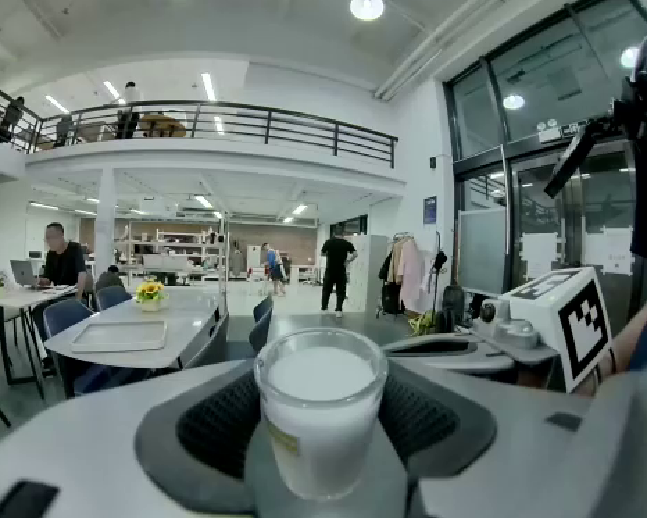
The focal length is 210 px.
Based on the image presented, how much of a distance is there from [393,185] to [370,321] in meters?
2.73

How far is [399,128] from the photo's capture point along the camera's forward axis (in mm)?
4129

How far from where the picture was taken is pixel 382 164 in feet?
13.63

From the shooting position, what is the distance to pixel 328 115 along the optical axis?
386.2 centimetres

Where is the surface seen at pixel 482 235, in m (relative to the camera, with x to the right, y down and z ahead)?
(2.436, -0.364, 2.765)

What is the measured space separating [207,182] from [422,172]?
4350mm

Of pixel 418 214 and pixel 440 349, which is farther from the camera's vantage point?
pixel 418 214

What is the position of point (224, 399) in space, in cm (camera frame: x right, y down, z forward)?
(-4.2, 6.1, 7.5)

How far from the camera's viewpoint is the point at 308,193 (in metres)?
5.11

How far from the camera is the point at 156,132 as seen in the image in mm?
2947

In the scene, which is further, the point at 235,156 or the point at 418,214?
the point at 418,214

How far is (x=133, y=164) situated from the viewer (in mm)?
2555

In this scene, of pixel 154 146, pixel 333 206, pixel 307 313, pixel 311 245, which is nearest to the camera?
pixel 154 146

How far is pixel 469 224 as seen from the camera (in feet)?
9.82

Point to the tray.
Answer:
(122, 333)

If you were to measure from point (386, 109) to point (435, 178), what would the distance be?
243.0 centimetres

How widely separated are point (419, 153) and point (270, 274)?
474.8 cm

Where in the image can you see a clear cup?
(321,408)

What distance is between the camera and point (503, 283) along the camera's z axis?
232.0 cm
